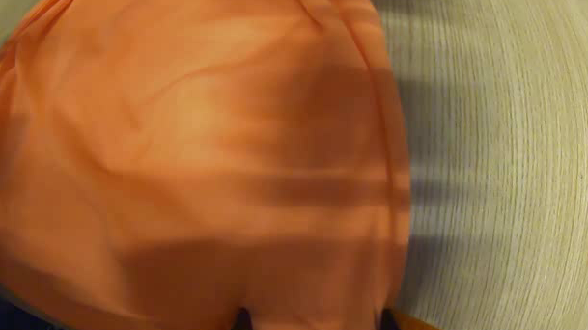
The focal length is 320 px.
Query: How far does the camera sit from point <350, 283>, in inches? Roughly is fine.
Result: The camera is 5in from point <350, 283>.
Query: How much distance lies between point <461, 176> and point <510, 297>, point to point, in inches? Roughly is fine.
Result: About 3in.
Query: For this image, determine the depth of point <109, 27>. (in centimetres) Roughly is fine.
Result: Roughly 16cm from the viewpoint.
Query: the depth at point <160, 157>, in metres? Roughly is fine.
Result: Maybe 0.14m.
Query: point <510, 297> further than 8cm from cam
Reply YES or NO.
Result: YES
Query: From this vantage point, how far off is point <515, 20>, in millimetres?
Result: It's 141mm away.
